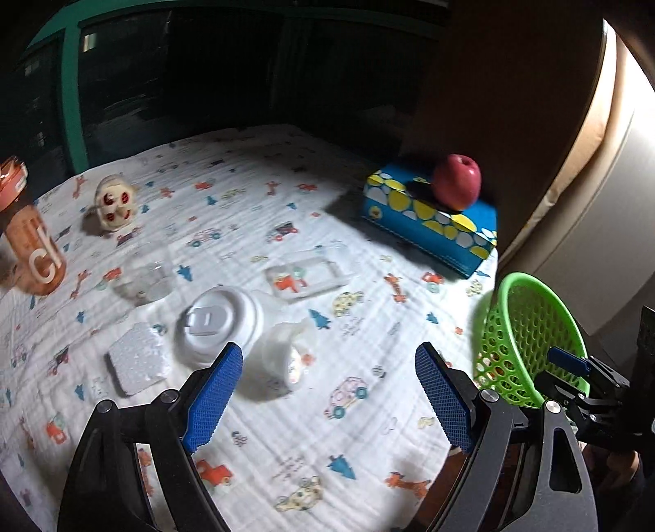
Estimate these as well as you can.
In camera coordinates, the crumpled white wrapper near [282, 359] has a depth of 20 centimeters.
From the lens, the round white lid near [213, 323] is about 22 centimeters away.
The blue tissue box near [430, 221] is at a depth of 35 centimeters.
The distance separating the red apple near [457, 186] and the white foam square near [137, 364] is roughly 44 centimeters.
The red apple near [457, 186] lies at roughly 31 centimeters from the camera.
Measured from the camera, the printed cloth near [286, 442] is 19 centimeters away.
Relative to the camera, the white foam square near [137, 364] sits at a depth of 18 centimeters.
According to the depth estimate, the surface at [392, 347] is 28 centimeters from the camera.
